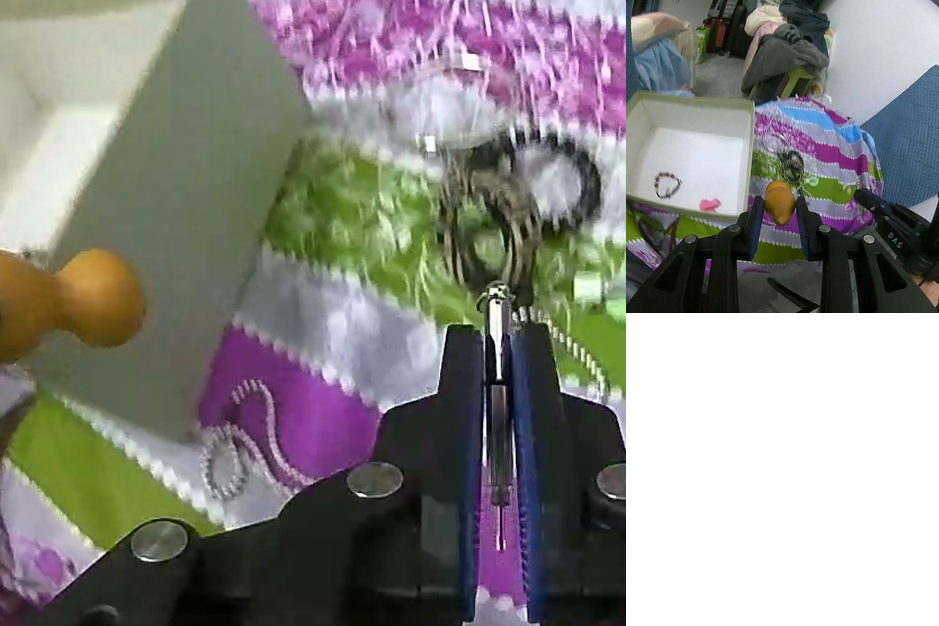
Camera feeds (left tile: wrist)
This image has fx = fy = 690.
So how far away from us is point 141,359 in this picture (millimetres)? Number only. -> 264
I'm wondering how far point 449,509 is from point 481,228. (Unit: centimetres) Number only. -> 22.0
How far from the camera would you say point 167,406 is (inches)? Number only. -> 11.1
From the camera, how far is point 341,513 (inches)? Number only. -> 3.2
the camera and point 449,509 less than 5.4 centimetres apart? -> no
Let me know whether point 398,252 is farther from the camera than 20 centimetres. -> yes
